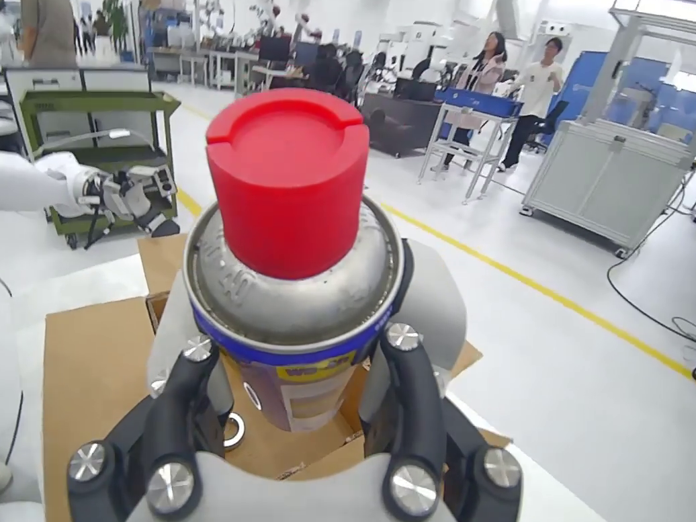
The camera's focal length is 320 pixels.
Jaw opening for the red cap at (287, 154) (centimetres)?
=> Approximately 3.2cm.
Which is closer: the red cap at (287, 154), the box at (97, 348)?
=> The red cap.
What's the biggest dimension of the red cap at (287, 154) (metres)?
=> Approximately 0.045m.
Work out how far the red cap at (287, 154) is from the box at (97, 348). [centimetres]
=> Approximately 41.2cm.
